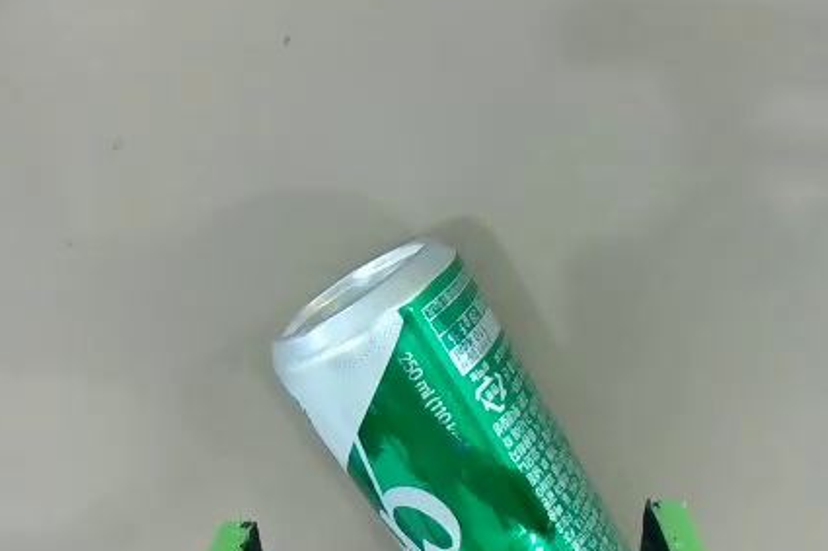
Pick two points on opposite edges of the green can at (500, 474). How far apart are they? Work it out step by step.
Physical size: about 4.9 cm
Opposite edges: (396, 538), (564, 437)
Size in pixels = sqrt((564 - 396)^2 + (538 - 437)^2) = 196 px
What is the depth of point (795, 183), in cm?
17.1
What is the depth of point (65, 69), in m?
0.195
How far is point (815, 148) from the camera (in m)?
0.167
